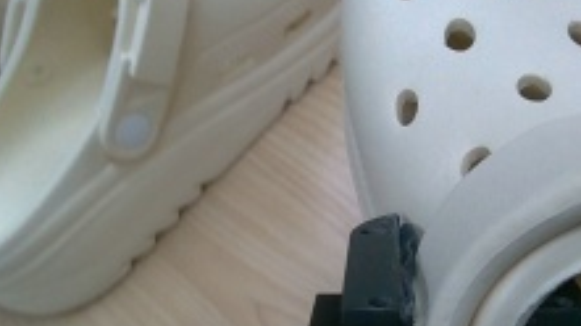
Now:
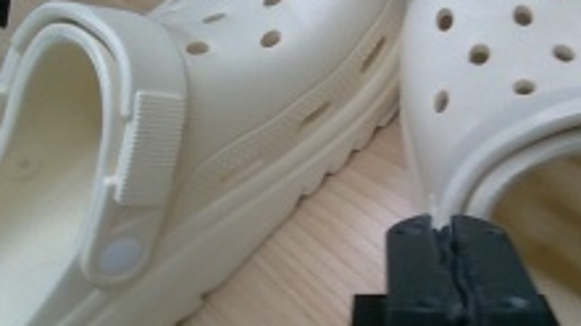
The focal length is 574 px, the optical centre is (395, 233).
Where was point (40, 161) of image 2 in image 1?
[53, 68]
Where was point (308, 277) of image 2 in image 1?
[296, 166]
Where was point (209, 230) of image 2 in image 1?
[208, 120]
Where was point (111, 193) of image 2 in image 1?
[127, 68]
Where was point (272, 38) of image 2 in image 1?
out of view
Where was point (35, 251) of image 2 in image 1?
[49, 149]
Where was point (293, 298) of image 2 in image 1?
[283, 184]
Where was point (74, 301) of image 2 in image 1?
[93, 172]
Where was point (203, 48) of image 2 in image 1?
out of view
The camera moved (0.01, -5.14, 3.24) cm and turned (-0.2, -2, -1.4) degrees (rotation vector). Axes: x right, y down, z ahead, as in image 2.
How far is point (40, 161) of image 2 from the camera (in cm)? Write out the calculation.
Match in image 1: (53, 68)
Lens distortion: small
Without the rotation = (53, 68) rotated by (0.2, 2, 1.4) degrees = (83, 61)
Parallax in y = 61 - 161 = -100 px
Pixels from centre = 61 - 233 = -172 px
Depth = (focal length * move down - pixels from centre * move ahead) / parallax = (574 * (-5.14) - (-172) * 3.24) / (-100) = (-2950.36 - (-557.28)) / (-100) = -2393.08 / (-100) = 23.9 cm
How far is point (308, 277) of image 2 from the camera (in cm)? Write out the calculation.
Match in image 1: (296, 166)
Lens distortion: small
Without the rotation = (296, 166) rotated by (0.2, 2, 1.4) degrees = (318, 162)
Parallax in y = 162 - 277 = -115 px
Pixels from centre = 162 - 233 = -71 px
Depth = (focal length * move down - pixels from centre * move ahead) / parallax = (574 * (-5.14) - (-71) * 3.24) / (-115) = (-2950.36 - (-230.04)) / (-115) = -2720.32 / (-115) = 23.7 cm
